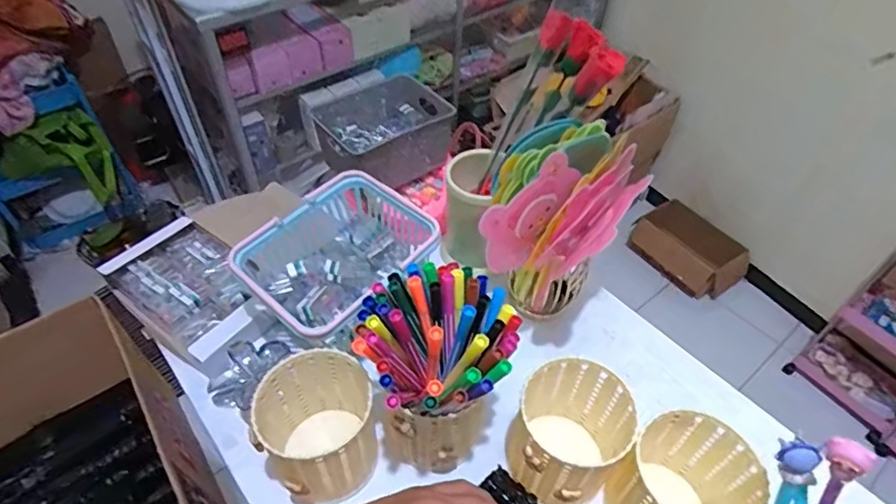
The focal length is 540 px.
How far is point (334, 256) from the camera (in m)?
0.46
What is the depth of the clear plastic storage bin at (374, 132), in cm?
64.4
